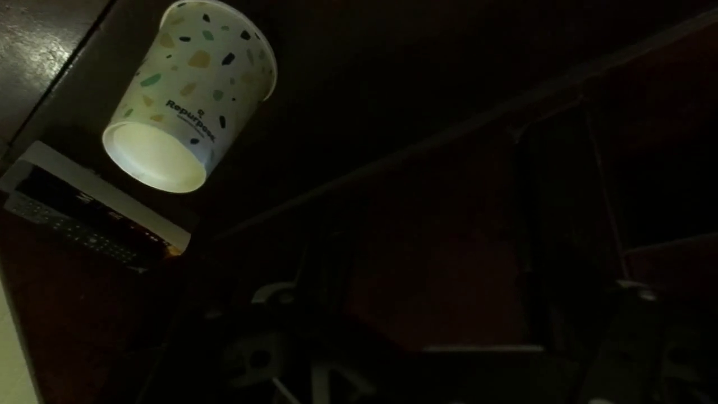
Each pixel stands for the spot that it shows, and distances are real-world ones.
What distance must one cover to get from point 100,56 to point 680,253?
42.3 centimetres

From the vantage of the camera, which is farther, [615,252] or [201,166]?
[201,166]

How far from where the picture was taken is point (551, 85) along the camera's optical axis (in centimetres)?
29.2

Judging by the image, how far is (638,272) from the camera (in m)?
0.209

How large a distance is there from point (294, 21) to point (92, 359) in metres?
0.514

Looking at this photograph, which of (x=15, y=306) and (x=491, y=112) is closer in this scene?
(x=491, y=112)

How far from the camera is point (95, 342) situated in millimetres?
545

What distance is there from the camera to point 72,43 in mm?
333

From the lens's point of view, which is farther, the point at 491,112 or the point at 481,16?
the point at 491,112

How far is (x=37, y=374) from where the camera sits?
1.621 ft

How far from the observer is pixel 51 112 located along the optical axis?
0.403 metres

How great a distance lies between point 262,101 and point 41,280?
1.344 ft

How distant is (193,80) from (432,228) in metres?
0.195

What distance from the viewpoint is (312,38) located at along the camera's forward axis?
29.5 centimetres

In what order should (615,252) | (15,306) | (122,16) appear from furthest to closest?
1. (15,306)
2. (122,16)
3. (615,252)

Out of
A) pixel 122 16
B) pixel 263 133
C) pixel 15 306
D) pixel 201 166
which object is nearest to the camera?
pixel 201 166

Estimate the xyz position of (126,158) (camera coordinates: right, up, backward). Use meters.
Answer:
(-0.147, 0.029, -0.257)

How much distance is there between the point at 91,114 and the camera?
15.59 inches

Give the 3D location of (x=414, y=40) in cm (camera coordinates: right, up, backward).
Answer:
(3.7, 11.4, -28.4)

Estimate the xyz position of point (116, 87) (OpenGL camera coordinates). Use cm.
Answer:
(-21.6, 10.4, -36.3)

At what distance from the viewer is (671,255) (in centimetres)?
20.4

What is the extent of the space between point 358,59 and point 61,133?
33.4 cm

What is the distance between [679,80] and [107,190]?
54.5cm
